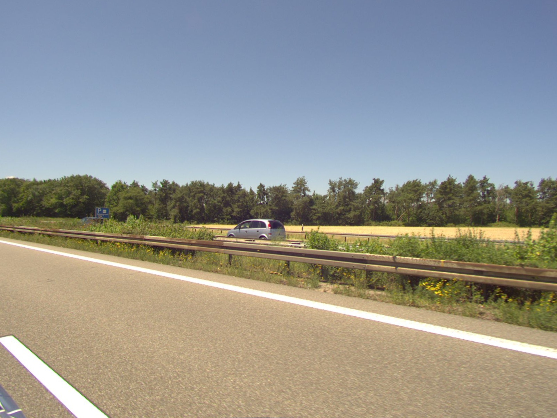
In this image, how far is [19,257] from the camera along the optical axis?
37.3 feet

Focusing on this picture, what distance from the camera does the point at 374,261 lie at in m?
6.55

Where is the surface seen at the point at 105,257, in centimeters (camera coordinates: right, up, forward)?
(-598, -161, 1170)

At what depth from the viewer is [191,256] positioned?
12.3 m

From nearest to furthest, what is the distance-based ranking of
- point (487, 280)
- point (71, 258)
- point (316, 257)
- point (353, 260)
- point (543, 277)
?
point (543, 277)
point (487, 280)
point (353, 260)
point (316, 257)
point (71, 258)

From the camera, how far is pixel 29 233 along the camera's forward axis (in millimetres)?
20908

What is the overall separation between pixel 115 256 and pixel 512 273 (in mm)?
11287

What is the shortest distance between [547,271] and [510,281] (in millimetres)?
446

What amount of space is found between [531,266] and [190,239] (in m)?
7.80

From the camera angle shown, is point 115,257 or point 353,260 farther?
point 115,257

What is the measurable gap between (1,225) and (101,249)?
16347 millimetres

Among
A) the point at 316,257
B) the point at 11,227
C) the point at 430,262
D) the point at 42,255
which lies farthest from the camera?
the point at 11,227

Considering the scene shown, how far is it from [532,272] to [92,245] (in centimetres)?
1460

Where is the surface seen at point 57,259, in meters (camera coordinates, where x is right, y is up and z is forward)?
(-7.27, -1.61, 11.11)

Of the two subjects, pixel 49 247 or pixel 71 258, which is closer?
pixel 71 258

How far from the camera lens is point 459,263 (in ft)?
18.5

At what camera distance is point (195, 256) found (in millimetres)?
12708

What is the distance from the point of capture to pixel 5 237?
20910 millimetres

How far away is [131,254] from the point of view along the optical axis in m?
11.1

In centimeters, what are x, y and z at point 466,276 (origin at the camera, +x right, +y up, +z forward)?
(293, -103, 559)

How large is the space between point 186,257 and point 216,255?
2.12m

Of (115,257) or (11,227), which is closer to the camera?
(115,257)

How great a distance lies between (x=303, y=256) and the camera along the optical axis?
7.54 m
